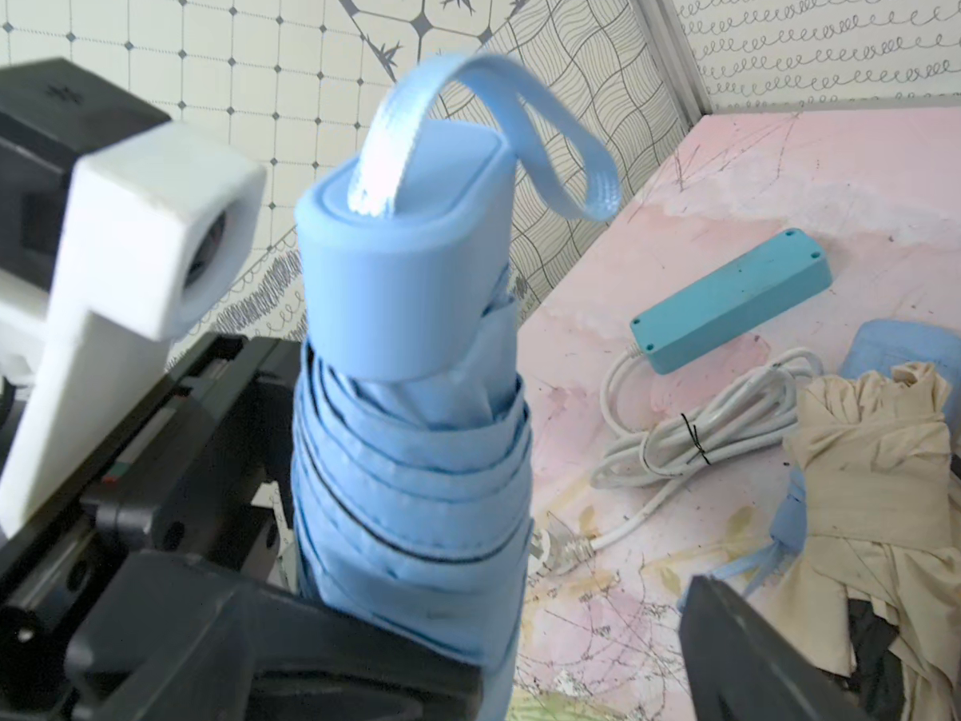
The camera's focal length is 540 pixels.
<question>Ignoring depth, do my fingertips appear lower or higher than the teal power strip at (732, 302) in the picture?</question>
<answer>lower</answer>
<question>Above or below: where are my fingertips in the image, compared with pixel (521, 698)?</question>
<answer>above</answer>
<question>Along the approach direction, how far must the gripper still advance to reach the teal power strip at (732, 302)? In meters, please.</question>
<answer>0.346</answer>
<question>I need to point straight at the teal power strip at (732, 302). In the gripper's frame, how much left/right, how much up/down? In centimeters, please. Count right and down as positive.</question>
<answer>[22.3, 11.1]</answer>
